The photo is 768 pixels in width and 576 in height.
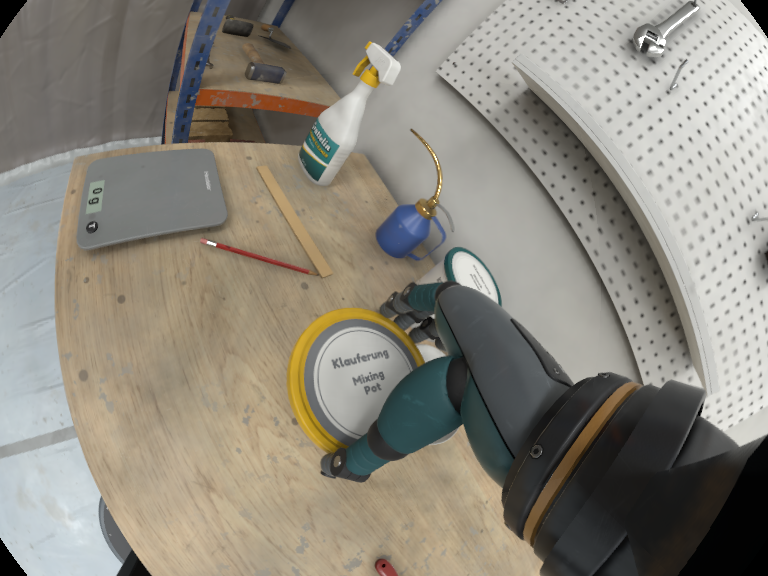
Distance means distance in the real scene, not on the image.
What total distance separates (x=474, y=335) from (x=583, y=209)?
39.2 centimetres

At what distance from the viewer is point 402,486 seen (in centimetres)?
30.0

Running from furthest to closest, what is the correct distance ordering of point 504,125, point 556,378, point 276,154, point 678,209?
1. point 276,154
2. point 504,125
3. point 678,209
4. point 556,378

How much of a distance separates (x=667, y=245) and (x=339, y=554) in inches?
20.61

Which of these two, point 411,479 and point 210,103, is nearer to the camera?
point 411,479

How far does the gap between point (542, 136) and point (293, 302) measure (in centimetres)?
46.1

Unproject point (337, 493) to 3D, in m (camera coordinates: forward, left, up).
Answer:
(0.254, 0.054, -0.237)

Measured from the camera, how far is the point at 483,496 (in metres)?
0.356

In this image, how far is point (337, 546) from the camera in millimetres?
215

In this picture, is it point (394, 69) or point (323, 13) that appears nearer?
point (394, 69)

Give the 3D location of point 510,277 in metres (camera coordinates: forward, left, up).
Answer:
(0.476, -0.235, 0.020)

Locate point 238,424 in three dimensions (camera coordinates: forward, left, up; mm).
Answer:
(237, 152, -143)

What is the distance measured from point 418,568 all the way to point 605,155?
58.7cm

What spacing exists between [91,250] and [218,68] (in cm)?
52.5

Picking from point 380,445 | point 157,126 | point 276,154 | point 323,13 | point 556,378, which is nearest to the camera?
point 556,378

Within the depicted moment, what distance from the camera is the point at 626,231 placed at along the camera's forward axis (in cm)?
29.6

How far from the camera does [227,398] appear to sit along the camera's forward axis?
24.4 centimetres

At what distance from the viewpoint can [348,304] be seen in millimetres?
401

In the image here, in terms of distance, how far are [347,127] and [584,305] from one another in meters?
0.499

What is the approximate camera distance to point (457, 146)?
48.5cm

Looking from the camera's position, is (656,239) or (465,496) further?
(465,496)

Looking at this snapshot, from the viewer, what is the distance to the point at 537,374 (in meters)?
0.074

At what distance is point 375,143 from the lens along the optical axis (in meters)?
0.624
